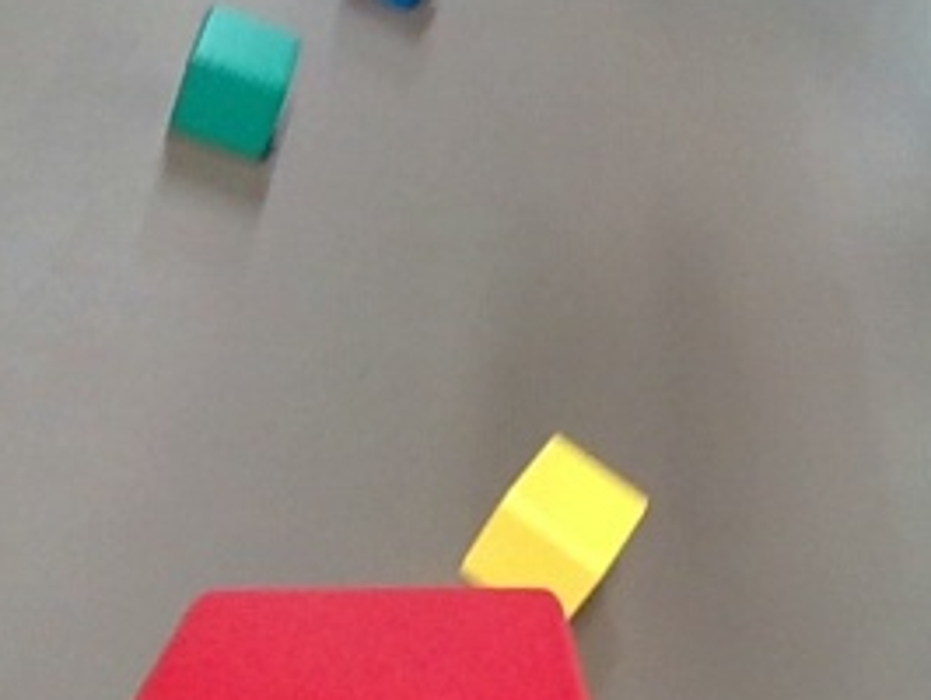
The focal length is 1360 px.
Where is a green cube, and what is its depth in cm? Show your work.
Position in the image: (232, 96)
Opposite edges: (216, 146), (257, 24)
Apparent size = √((257 - 216)² + (146 - 24)²) = 129 px
Actual size ≈ 6.5 cm
Depth = focal length × actual size / apparent size = 1360 × 6.5 / 129 = 68.5 cm
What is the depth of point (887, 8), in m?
1.208
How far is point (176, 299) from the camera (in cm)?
61.4
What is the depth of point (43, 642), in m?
0.474
